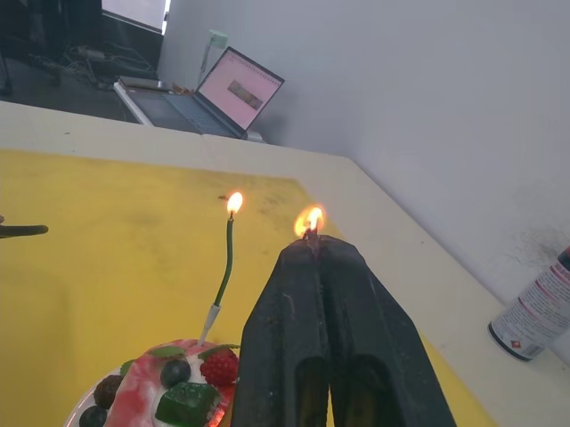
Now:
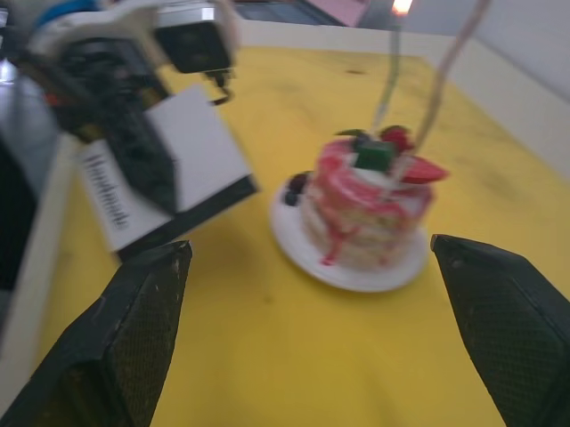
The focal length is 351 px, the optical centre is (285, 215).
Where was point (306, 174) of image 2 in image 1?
[121, 379]
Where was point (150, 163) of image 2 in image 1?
out of view
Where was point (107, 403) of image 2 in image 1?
on the gripper
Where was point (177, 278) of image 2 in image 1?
on the gripper
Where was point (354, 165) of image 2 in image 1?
[158, 413]
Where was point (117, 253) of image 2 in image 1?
out of view
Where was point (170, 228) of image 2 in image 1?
out of view
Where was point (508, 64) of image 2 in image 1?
[375, 188]
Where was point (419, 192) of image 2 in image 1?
out of view
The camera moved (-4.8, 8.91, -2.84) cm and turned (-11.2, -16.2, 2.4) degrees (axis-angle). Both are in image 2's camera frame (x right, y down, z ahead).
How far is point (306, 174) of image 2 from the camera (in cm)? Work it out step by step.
Match in image 1: (121, 379)
Lens distortion: small
Without the rotation = (121, 379) rotated by (11.2, 16.2, -2.4) degrees = (242, 296)
Disparity in y = 296 - 174 = 122 px
Pixels from centre = 296 - 215 = 81 px
Depth = (focal length * move down - pixels from centre * move ahead) / disparity = (351 * 8.91 - 81 * (-2.84)) / 122 = (3127.41 - (-230.04)) / 122 = 3357.45 / 122 = 27.5 cm
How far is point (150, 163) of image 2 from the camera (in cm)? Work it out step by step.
Match in image 1: out of view, so can't triangulate
Depth ≈ 17.5 cm
